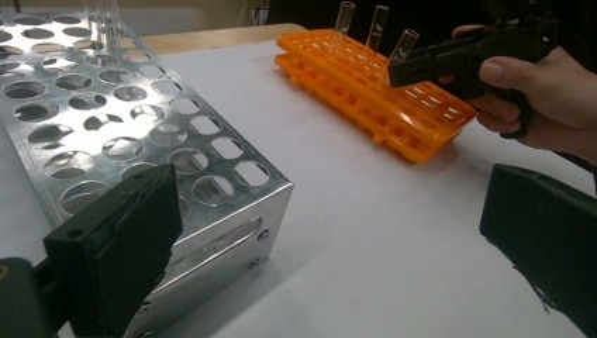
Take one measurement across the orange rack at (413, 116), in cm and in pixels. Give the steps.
True size ≈ 23.6 cm
Edge pixels: (277, 41), (449, 138)
Apparent size = sqrt((449 - 277)^2 + (138 - 41)^2) = 197 px
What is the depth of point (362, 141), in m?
0.344
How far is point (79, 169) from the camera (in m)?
0.137
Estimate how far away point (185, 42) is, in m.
0.468
